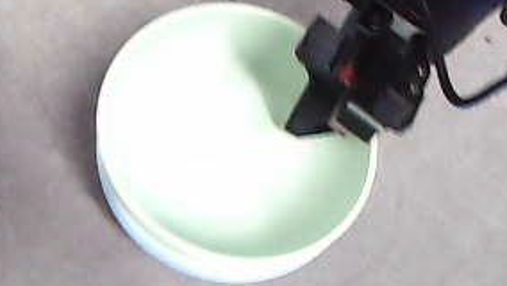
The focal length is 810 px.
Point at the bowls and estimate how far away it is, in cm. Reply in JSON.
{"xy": [204, 149], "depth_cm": 44.2}
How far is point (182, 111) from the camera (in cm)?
44.4
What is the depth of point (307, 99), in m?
0.417
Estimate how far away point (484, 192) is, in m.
0.490
